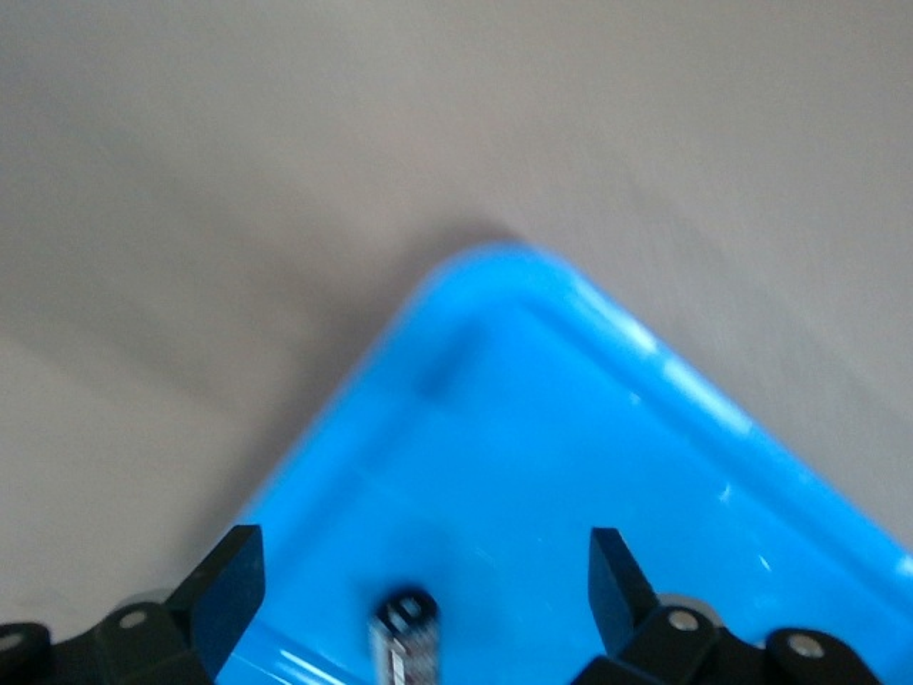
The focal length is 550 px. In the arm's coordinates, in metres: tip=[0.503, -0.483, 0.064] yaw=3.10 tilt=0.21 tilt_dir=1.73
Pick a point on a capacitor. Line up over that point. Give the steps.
Capacitor: at (404, 621)
Spot straight below the gripper: (428, 456)
Error right in the image ≈ -0.012 m
Error up in the image ≈ -0.072 m
Image right, in the arm's axes = (cos(yaw), sin(yaw)) = (cos(3.10), sin(3.10)) = (-0.999, 0.042)
Image up, in the arm's axes = (-sin(yaw), cos(yaw)) = (-0.042, -0.999)
Move = error right · image right + error up · image up = -0.012 · (-0.999, 0.042) + (-0.072) · (-0.042, -0.999) = (0.015, 0.071) m
Target = tip + move = (0.503, -0.483) + (0.015, 0.071) = (0.518, -0.412) m
Length of the move = √(0.015² + 0.071²) = 0.073 m
Lined up to begin with (within 0.02 m)? 0.073 ≥ 0.02, so no
